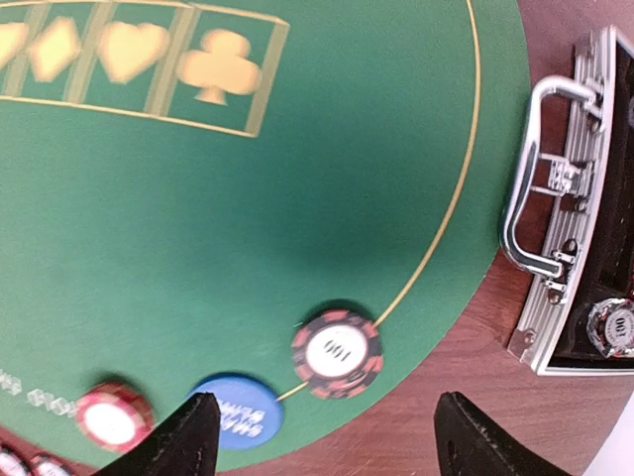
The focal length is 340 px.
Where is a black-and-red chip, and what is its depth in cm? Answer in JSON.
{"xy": [337, 351], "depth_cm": 14.9}
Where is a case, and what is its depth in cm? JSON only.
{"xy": [554, 257], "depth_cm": 14.3}
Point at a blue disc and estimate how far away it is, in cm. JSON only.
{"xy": [236, 416], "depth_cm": 14.9}
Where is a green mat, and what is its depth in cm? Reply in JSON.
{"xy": [298, 199], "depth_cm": 14.3}
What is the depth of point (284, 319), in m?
0.150
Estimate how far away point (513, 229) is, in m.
0.149
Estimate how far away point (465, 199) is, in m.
0.154
